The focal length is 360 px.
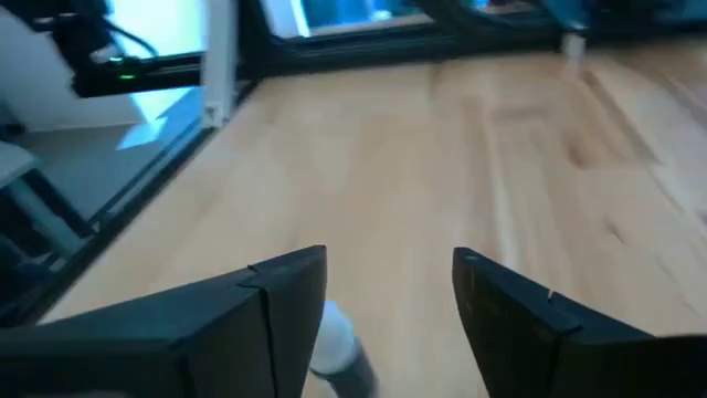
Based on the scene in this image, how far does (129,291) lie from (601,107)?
0.31m

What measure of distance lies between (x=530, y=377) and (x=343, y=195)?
0.528 feet

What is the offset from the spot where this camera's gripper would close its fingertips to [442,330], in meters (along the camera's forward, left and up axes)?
(0.032, -0.022, -0.032)

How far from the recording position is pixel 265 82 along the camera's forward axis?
391 millimetres

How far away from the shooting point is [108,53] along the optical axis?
17.58 inches

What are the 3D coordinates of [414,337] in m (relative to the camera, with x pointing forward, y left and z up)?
(0.141, -0.021, -0.054)

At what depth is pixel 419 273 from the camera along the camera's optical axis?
0.539 feet

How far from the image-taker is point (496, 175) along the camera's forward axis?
20.8cm

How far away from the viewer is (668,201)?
6.72 inches

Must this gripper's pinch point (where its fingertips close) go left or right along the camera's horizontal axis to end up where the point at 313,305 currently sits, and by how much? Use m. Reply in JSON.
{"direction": "left", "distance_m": 0.022}

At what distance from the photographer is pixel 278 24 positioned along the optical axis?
39.0 centimetres

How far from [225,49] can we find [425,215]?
10.53 inches

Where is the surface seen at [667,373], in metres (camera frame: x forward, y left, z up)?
(0.041, -0.035, -0.020)

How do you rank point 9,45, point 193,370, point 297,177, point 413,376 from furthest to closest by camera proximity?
point 9,45, point 297,177, point 413,376, point 193,370

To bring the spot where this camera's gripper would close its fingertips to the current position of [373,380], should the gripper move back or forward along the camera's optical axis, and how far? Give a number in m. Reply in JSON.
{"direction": "forward", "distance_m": 0.022}

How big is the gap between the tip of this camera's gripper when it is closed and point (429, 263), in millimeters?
63

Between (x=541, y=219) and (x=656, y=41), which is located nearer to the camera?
(x=541, y=219)

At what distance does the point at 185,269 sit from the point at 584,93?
0.29 m

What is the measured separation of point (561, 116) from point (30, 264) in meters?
0.34

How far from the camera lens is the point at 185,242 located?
0.688 ft

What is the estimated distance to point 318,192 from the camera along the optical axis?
224mm

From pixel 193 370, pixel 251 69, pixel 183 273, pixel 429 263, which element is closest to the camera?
pixel 193 370

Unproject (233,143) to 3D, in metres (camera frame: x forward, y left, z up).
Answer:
(0.296, 0.105, 0.048)

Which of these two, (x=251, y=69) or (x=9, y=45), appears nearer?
(x=251, y=69)

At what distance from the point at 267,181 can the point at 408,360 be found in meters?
0.15

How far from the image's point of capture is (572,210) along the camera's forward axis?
0.18 m

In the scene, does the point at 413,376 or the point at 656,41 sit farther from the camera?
the point at 656,41
